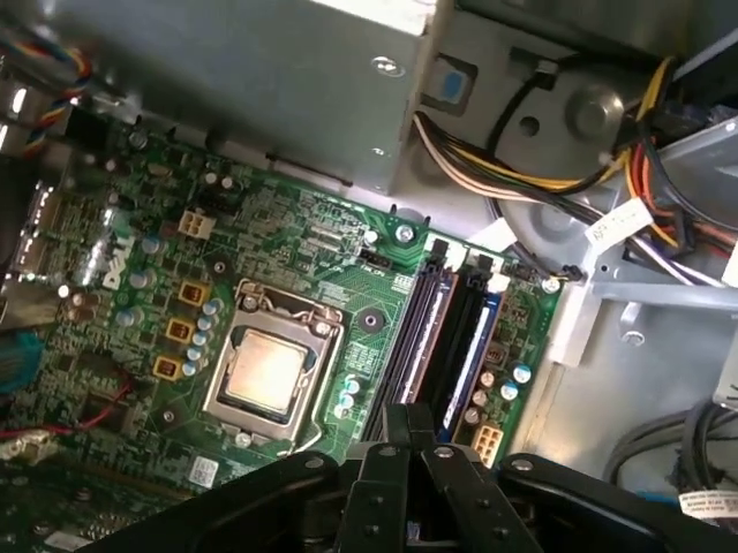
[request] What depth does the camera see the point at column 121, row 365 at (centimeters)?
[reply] Roughly 21.5 cm.
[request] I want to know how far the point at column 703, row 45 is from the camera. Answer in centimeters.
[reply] The depth is 18.3 cm.
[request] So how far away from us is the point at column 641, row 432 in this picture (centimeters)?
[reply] The depth is 22.6 cm.
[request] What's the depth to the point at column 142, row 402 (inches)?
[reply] Approximately 8.5 in.
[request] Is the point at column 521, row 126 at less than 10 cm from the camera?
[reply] no
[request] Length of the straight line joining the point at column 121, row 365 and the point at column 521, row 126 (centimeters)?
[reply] I get 22.5 cm.
